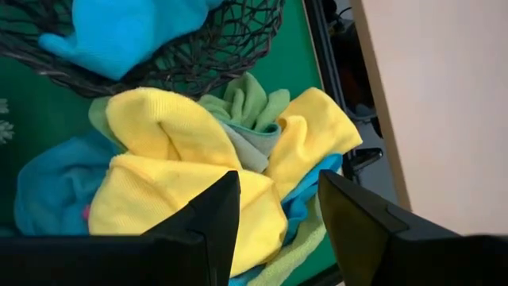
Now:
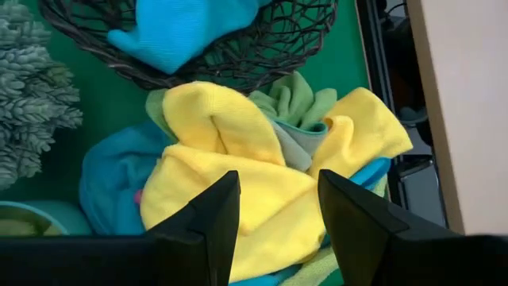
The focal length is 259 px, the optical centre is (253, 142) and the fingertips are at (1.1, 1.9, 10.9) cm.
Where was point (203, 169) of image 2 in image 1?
[155, 177]
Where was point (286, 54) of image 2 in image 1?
[237, 57]
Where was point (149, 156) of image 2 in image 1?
[97, 168]
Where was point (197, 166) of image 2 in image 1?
[147, 175]
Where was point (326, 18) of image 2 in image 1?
[273, 21]
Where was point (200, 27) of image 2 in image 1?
[147, 31]
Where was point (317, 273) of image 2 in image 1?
[279, 272]
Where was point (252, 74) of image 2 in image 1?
[203, 77]
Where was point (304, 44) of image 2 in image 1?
[254, 46]
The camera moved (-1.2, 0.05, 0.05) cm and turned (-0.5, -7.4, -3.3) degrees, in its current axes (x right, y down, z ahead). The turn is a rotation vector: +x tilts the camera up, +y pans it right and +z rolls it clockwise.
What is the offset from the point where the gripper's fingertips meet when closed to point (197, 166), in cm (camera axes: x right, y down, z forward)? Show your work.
In image 1: (147, 175)
Lens distortion: small
Without the rotation = (147, 175) rotated by (0.5, 7.4, 3.3) degrees = (183, 166)
Shift in x = 183 - 197 = -14 px
Pixels from centre = 183 - 253 = -70 px
Depth = (focal length * move right - pixels from centre * move ahead) / shift = (259 * (-1.2) - (-70) * 0.05) / (-14) = (-310.8 - (-3.5)) / (-14) = -307.3 / (-14) = 21.9 cm
Right of the camera = (x - centre x) * depth / focal length = (197 - 253) * 21.9 / 259 = -4.7 cm
Down from the camera = (y - centre y) * depth / focal length = (166 - 142) * 21.9 / 259 = 2.0 cm
From the fingertips = (right, down, depth) - fingertips = (-4.7, 2.0, 21.9) - (1.1, 1.9, 10.9) = (-5.8, 0.1, 11.0) cm
Would closing now pinch that exact spot? no
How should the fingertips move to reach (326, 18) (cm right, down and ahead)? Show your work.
In image 1: (273, 21)
Lens distortion: small, but there's too little parallax to triangulate reliably
Depth by eye ~ 27.7 cm
Right of the camera ~ 7.9 cm
Down from the camera ~ -13.4 cm
From the fingertips = (right, down, depth) - fingertips = (7.9, -13.4, 27.7) - (1.1, 1.9, 10.9) = (6.8, -15.3, 16.8) cm
Would closing now pinch that exact spot? no
